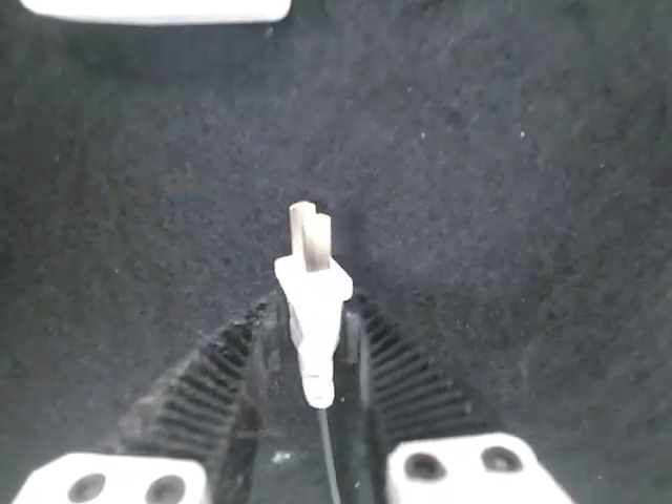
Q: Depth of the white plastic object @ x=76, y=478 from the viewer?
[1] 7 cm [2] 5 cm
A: [1]
